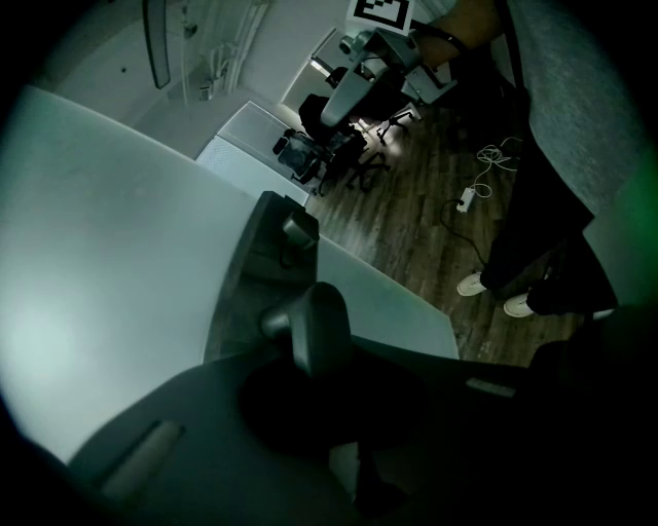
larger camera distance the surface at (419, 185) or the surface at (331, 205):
The surface at (331, 205).
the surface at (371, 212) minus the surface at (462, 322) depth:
0.89 m.
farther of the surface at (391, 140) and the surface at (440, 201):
The surface at (391, 140).
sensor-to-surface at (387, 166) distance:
1.56 m.
